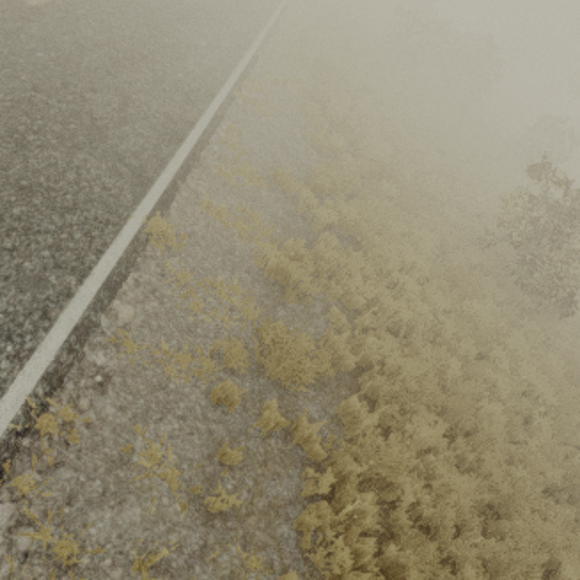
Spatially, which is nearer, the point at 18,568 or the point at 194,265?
the point at 18,568

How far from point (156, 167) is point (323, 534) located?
18.9ft

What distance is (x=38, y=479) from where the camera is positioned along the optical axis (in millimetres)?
4684

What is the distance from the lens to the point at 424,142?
1846 centimetres

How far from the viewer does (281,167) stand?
11.8m

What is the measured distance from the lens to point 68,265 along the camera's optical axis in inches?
248

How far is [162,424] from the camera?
5752 mm

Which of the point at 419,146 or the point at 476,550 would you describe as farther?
the point at 419,146

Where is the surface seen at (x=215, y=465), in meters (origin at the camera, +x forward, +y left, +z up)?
(5.77, 0.74, -1.75)

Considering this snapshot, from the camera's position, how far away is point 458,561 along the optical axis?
6.85 m

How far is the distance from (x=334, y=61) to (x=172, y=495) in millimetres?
18461

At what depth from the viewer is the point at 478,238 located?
48.9 feet

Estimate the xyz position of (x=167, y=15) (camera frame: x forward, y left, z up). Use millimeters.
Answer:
(13792, 3000, 6782)

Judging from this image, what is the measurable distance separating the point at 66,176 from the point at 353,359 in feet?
15.0

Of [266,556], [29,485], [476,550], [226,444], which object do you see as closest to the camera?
[29,485]

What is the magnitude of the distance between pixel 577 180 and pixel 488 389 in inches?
1133

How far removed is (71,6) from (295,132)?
18.0 feet

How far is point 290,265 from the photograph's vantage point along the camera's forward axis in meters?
8.50

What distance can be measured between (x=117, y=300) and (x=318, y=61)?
47.0ft

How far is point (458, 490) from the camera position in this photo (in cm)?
701

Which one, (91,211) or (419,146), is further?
(419,146)

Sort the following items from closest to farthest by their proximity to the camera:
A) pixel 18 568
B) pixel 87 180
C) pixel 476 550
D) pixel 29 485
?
pixel 18 568, pixel 29 485, pixel 476 550, pixel 87 180

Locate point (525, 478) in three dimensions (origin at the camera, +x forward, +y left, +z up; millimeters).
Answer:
(7757, -3211, -2541)
